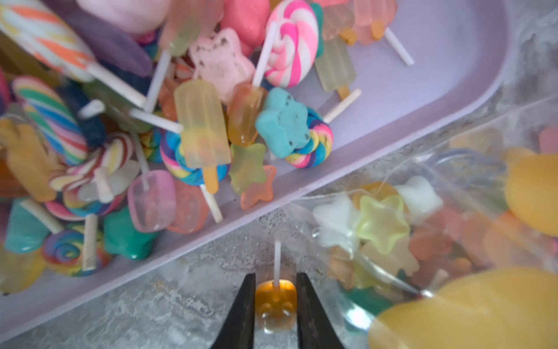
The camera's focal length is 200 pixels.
Input: Does point x=233, y=135 lie farther from the camera than point x=444, y=149?
[1] No
[2] Yes
Output: 1
Input: Estimate how far from the lens the amber lollipop located at x=275, y=302 is.
[1] 0.160 m
[2] 0.089 m
[3] 0.288 m
[4] 0.519 m
Output: 2
Input: The amber lollipop located at x=275, y=302 and point x=454, y=79: distance?
[1] 0.055 m
[2] 0.084 m
[3] 0.035 m
[4] 0.130 m
Output: 4
Input: How far away does the tray located at x=437, y=76 sit from the point where this was shot?
[1] 0.173 m
[2] 0.094 m
Output: 2
Input: please estimate depth for point x=454, y=79
[1] 0.160 m
[2] 0.273 m
[3] 0.094 m
Output: 3
Input: What depth does the camera see point x=94, y=309 at?
[1] 0.139 m
[2] 0.070 m
[3] 0.050 m
[4] 0.099 m
Output: 4
Input: The tray located at x=437, y=76 to point x=217, y=273, how far?
[1] 0.052 m
[2] 0.141 m
[3] 0.086 m
Output: 2
